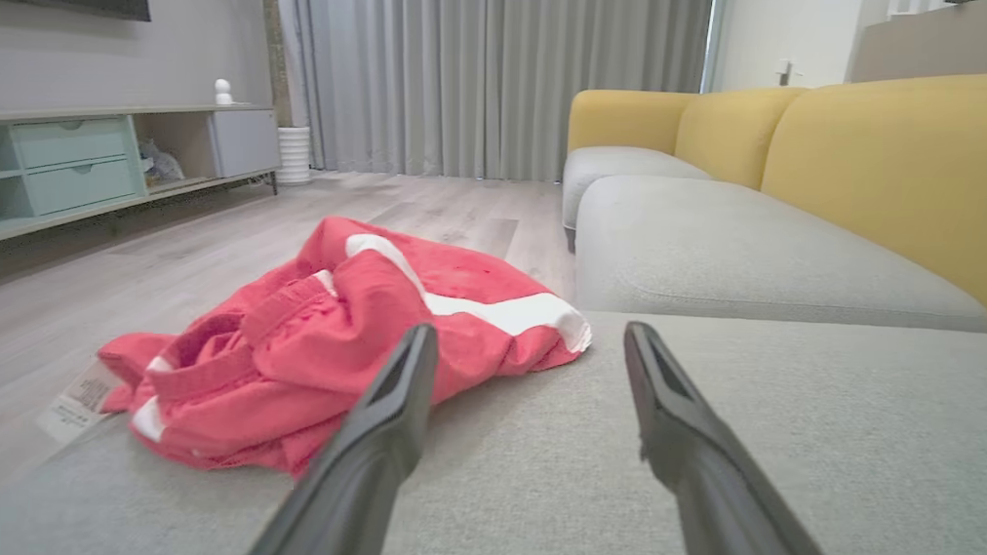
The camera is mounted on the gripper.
Operator: For my lab report, what is the width of the pale tag, in cm? Digits only.
Robot: 2.9
Operator: How far away does the pale tag sit from the point where this was shot, in cm? Digits only.
Robot: 30.2
